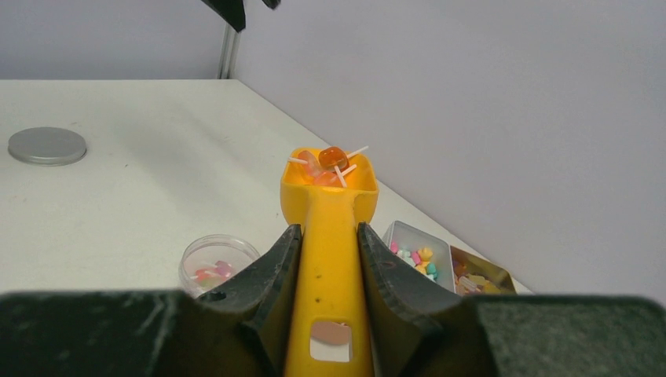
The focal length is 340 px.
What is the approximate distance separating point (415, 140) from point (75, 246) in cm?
56.7

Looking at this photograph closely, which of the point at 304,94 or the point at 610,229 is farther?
the point at 304,94

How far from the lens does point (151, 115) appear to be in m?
0.644

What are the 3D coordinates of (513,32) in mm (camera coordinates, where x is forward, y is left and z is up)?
(523, -280, 248)

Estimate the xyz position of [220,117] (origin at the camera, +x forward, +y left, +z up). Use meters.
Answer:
(0.735, 0.247, 0.161)

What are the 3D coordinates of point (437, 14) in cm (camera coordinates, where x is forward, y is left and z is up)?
(58.3, -18.0, 30.7)

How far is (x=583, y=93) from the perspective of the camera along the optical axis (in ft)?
1.611

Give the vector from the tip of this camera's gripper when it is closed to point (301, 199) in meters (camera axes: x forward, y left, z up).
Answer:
(0.029, 0.016, 0.013)

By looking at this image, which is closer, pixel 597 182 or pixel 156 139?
pixel 597 182

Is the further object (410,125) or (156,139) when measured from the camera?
(410,125)

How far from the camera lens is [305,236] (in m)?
0.134

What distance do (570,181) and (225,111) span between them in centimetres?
68.0

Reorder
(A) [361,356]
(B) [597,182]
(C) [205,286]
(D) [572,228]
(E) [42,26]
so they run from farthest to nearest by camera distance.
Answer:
(E) [42,26] > (D) [572,228] > (B) [597,182] > (C) [205,286] > (A) [361,356]

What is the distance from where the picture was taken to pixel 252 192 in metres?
0.562

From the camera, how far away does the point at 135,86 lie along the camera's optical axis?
2.340ft

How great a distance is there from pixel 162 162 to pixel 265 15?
48.6cm

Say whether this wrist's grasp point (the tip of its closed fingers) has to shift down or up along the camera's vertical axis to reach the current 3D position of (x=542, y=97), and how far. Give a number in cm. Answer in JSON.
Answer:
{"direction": "up", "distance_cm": 16.4}

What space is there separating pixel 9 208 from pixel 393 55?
0.622 metres

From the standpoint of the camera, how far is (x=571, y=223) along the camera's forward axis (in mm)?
547

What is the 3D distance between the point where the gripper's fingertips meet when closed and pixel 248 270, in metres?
0.060

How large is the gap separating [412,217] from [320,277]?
23.16 inches

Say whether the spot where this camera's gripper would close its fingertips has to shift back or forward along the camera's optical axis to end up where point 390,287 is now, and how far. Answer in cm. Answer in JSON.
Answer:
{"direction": "back", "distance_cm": 6.9}

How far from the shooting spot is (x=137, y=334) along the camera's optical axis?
0.032m

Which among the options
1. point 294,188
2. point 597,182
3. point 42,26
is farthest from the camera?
point 42,26

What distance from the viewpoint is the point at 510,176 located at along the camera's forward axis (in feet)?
1.923

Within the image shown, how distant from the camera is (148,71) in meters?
0.797

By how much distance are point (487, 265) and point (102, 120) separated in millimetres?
692
